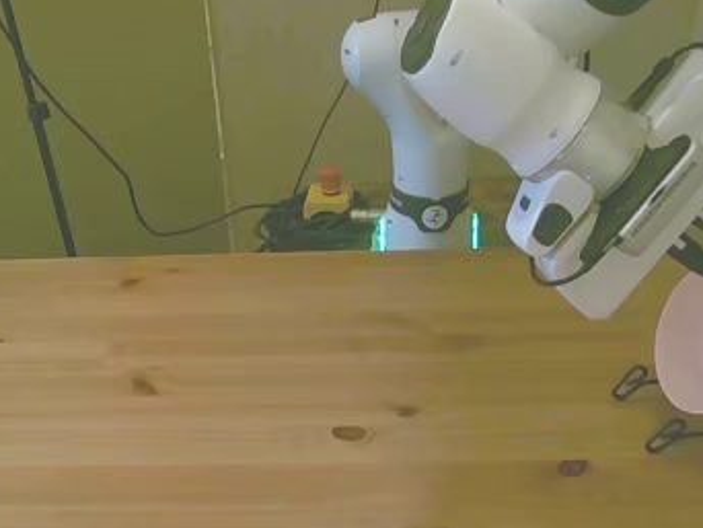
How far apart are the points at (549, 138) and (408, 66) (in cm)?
11.2
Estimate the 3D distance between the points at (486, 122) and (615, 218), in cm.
13.1
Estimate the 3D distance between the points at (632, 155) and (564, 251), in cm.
8.3
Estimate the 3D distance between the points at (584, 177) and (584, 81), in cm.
6.7
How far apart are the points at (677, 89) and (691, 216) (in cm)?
9.5
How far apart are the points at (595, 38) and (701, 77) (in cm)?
7.9
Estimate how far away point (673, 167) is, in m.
0.595
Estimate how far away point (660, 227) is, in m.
0.610
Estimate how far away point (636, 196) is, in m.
0.605
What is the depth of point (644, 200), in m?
0.605
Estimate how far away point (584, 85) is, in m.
0.568
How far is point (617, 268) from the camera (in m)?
0.621
